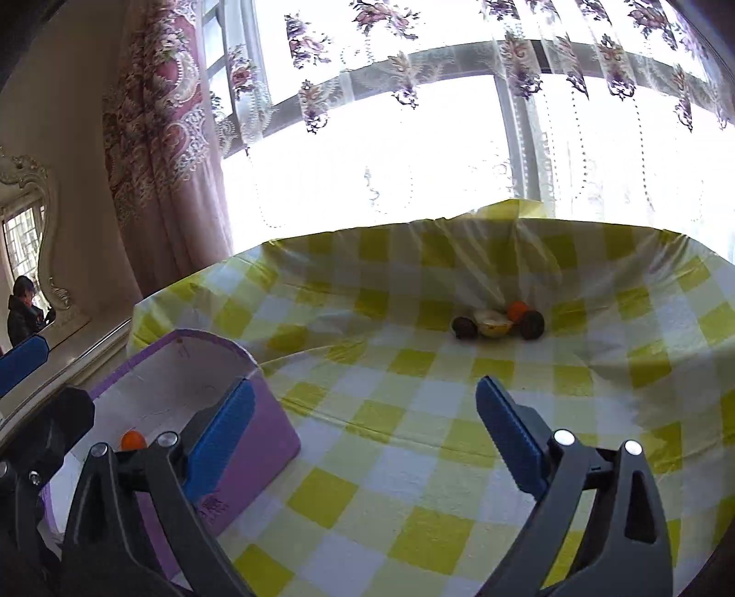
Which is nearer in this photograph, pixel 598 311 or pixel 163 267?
pixel 598 311

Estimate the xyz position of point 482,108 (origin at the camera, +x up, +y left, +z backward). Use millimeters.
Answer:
(384, -228, -429)

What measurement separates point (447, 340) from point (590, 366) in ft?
0.726

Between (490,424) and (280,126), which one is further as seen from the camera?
(280,126)

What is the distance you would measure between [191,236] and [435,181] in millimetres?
498

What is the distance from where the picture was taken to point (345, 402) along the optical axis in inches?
13.65

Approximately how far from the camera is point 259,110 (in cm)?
53.1

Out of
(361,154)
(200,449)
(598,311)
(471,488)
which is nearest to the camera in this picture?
(200,449)

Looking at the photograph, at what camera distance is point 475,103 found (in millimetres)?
427

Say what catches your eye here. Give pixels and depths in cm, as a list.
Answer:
- checked worktop (414, 459): 25.0 cm

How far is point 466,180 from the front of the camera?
1.651 feet

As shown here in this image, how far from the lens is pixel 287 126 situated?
1.763ft

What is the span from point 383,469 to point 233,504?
0.155m

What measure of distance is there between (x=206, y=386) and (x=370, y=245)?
37.5 centimetres

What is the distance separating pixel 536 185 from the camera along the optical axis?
16.45 inches

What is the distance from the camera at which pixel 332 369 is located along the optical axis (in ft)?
1.363

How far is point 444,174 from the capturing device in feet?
1.619

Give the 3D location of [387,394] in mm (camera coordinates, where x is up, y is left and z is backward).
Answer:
(-117, -26, -347)
